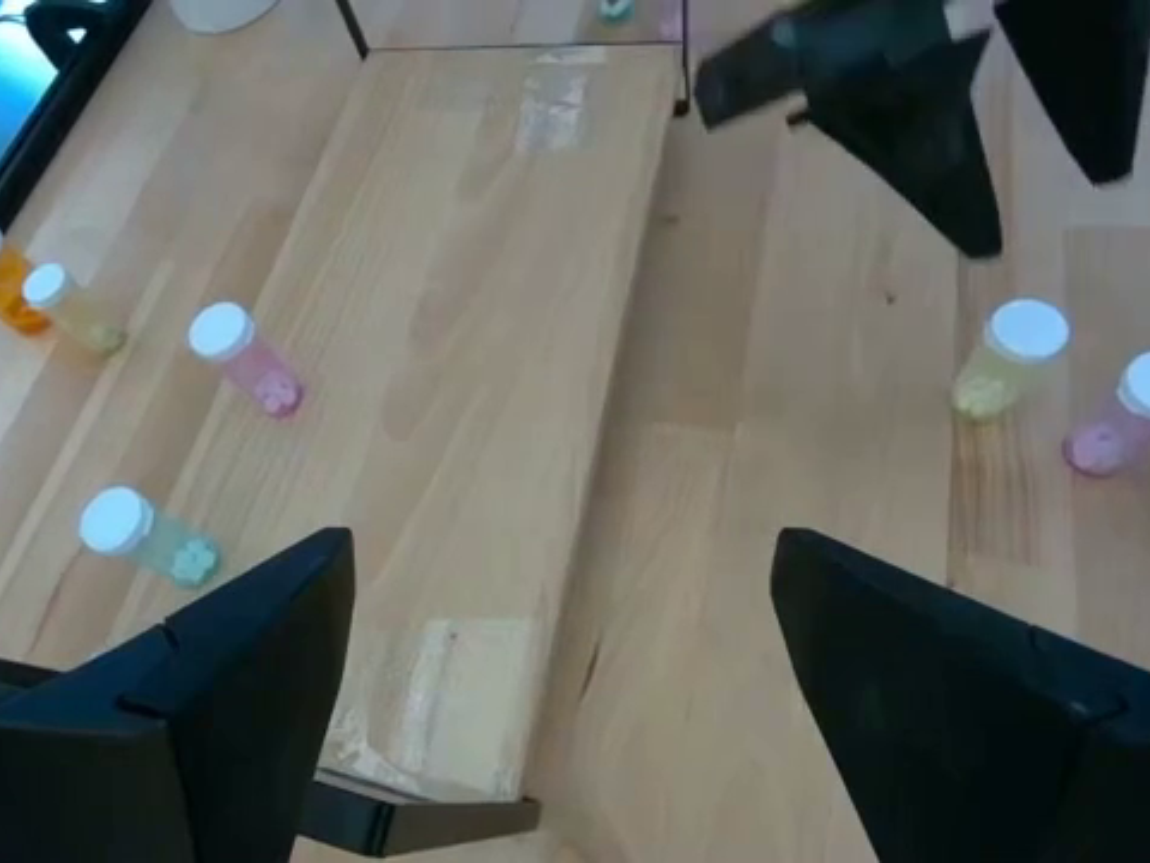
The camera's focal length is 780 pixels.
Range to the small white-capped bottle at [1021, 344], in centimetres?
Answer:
30 centimetres.
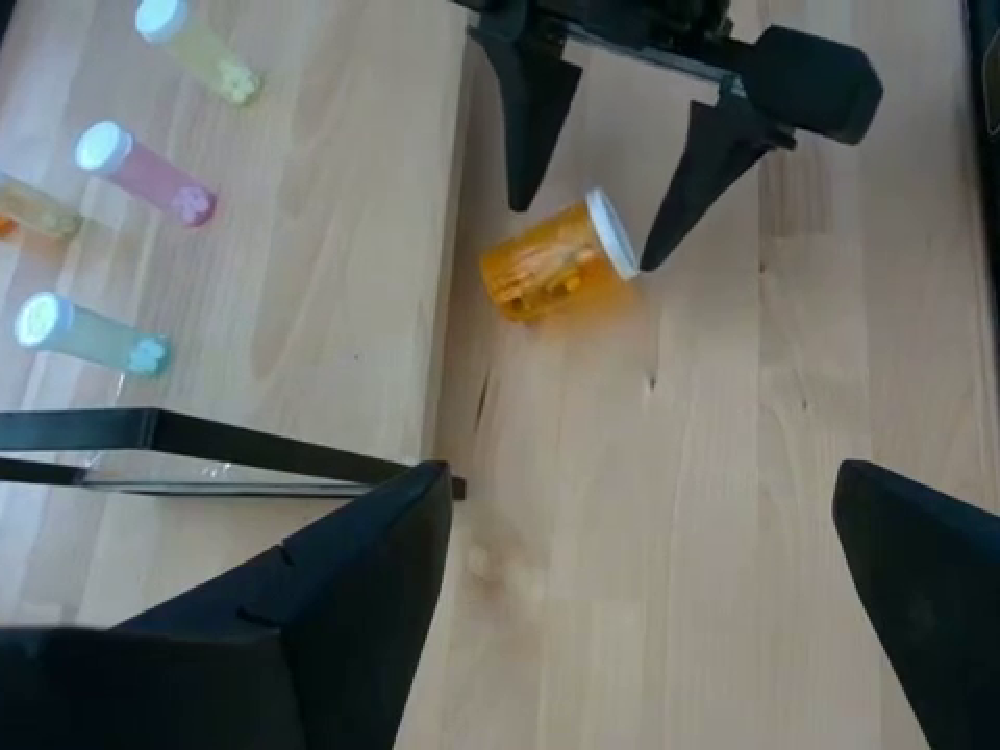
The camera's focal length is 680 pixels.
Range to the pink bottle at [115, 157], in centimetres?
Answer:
32 centimetres.
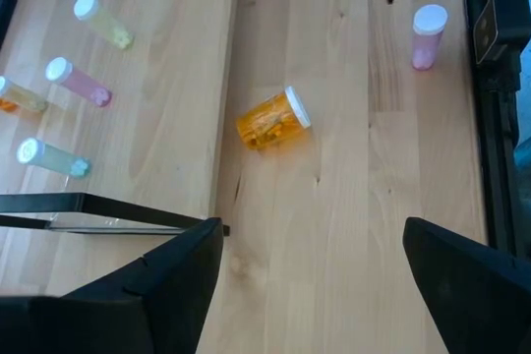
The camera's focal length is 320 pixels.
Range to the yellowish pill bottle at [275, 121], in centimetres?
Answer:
31 centimetres.
